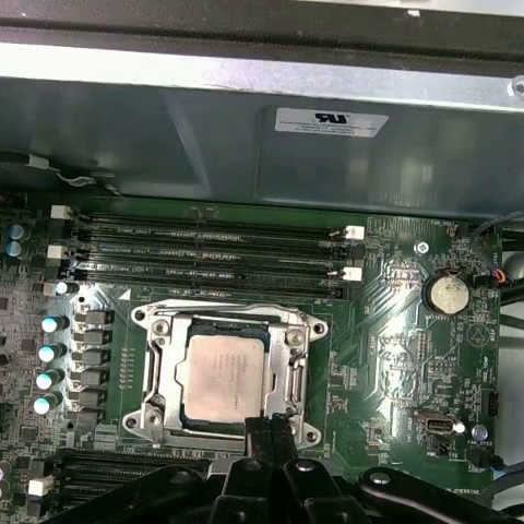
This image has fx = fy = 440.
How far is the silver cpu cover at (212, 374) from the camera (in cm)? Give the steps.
Physical span ≈ 8.1 cm
Edges: (145, 370), (304, 381)
Span in pixels = √((304 - 145)² + (381 - 370)²) = 159 px
Distance from the camera = focal length · physical span / span in pixels = 440 · 8.1 / 159 = 22.4 cm
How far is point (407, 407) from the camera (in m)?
0.23
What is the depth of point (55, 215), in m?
0.21
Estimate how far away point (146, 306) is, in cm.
22.8
